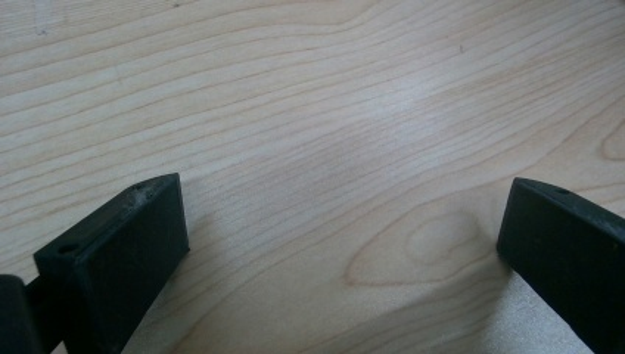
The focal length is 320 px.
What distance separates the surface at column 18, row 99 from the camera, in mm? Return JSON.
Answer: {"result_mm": 118}
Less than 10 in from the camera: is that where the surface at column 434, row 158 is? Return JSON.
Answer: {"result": true}
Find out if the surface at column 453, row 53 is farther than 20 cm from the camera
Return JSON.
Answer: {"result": false}
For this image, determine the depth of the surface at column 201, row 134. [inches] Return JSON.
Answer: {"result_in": 4.4}
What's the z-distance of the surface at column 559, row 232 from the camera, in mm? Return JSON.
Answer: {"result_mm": 65}
